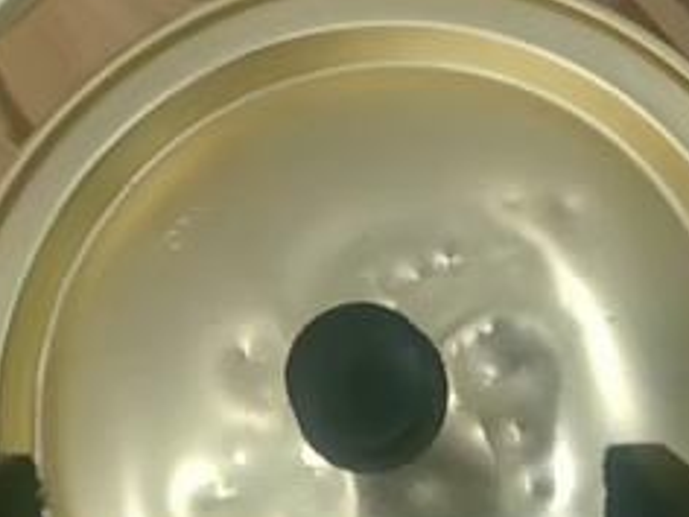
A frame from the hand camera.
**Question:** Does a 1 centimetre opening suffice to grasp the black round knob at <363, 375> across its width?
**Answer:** No.

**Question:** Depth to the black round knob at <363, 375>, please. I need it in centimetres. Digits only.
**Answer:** 18.5

